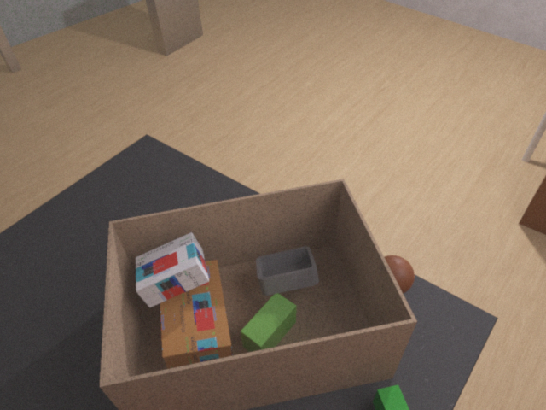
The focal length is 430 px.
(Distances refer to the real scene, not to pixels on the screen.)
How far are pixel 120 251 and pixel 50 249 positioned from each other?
260 mm

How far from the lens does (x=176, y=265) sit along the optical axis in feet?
2.065

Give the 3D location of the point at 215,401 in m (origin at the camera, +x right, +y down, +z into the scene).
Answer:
(-0.079, 0.267, 0.576)

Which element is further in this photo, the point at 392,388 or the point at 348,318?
the point at 348,318

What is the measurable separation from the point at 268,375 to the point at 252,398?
0.071m

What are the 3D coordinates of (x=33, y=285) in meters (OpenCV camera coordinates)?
(-0.452, 0.152, 0.774)

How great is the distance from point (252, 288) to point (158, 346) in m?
0.186

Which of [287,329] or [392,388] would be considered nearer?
[392,388]

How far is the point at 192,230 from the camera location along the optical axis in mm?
702

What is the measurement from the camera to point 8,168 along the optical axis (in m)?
2.013

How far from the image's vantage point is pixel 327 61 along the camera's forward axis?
2602 millimetres

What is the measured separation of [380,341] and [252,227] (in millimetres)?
283

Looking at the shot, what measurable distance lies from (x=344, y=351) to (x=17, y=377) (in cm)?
51.7

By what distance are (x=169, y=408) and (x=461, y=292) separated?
120.2cm

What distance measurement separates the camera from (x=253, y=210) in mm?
701

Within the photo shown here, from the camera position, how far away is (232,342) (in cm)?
68.7

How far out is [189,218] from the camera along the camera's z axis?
68.0cm

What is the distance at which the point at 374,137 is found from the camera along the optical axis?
6.804 feet

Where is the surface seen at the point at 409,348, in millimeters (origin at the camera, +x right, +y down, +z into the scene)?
(211, 222, 681)

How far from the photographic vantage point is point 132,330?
0.657m
